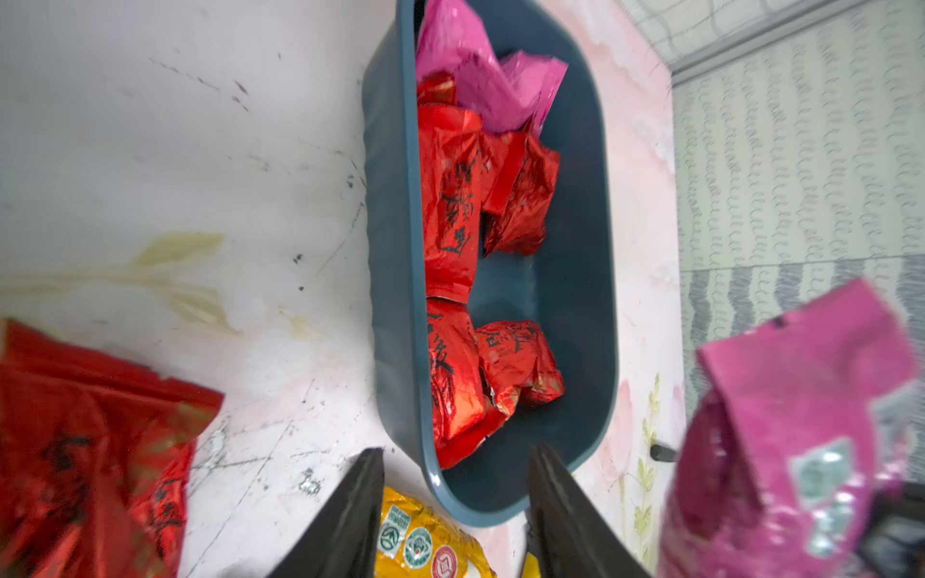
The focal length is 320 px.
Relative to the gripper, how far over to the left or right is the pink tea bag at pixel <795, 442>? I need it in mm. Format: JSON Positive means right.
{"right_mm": 83}

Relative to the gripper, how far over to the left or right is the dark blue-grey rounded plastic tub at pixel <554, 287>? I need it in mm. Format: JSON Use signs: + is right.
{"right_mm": 75}

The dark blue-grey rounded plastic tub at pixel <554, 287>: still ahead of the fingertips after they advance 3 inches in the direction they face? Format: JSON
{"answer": true}

